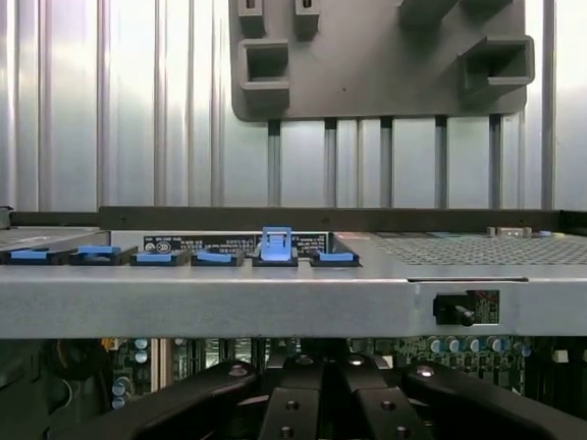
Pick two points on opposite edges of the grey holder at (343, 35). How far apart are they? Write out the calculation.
Physical size ~ 19.0 cm
Edge pixels: (231, 36), (525, 36)
Apparent size = 525 - 231 = 294 px
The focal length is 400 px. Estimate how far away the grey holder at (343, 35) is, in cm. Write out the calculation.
Distance from the camera = focal length * physical size / apparent size = 400 * 19.0 / 294 = 25.9 cm
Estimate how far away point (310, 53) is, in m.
0.280
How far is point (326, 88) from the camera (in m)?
0.280
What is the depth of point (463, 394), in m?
0.089
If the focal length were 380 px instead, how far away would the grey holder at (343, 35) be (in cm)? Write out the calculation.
Distance from the camera = focal length * physical size / apparent size = 380 * 19.0 / 294 = 24.6 cm
